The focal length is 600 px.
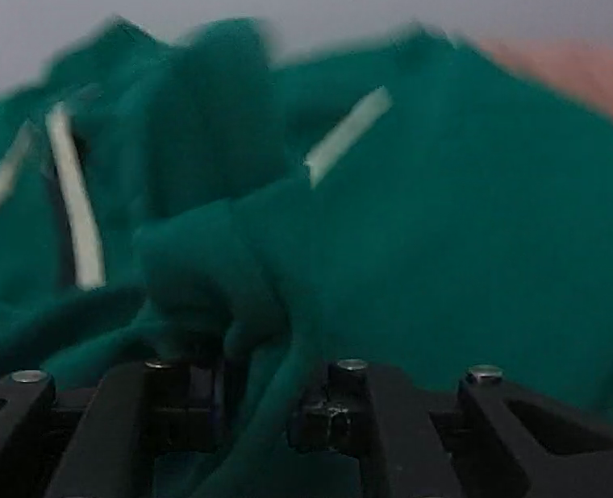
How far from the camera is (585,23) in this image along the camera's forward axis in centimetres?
148.5

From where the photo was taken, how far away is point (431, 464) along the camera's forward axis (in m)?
0.075

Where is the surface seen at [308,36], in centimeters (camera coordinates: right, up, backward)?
(0.9, 51.8, -144.4)

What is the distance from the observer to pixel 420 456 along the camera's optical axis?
0.253ft

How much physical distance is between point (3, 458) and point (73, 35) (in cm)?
150.7

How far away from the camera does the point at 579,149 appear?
0.863ft

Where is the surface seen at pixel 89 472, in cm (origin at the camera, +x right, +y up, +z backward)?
(-2.7, -2.8, -7.0)

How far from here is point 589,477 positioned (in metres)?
0.068

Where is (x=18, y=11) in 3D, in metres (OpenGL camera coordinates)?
(-0.704, 0.583, -1.317)

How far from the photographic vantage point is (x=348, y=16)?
4.682ft

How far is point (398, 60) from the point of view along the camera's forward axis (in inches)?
14.72

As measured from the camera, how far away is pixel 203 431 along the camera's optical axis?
9.7 cm

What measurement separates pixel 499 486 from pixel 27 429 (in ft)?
0.220

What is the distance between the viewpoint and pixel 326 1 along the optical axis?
4.604ft
